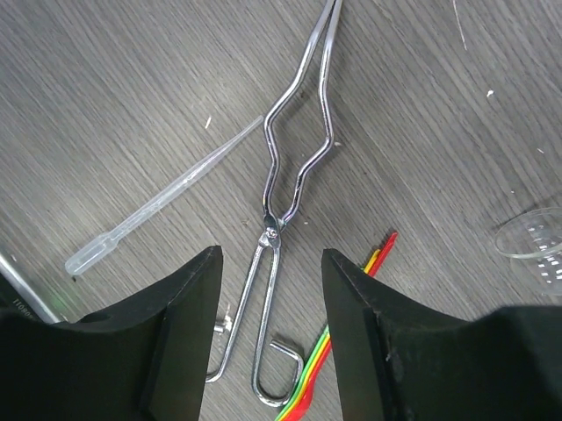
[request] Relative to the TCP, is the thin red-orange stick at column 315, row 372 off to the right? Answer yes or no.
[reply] Yes.
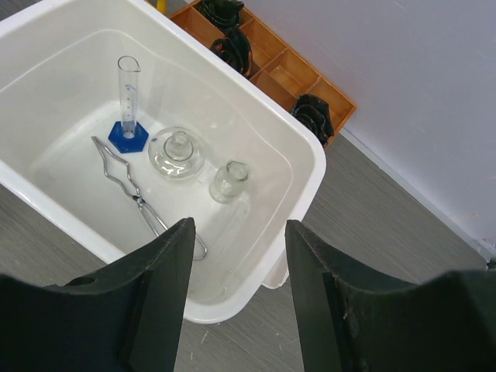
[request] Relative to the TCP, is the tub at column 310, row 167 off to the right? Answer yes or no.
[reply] Yes.
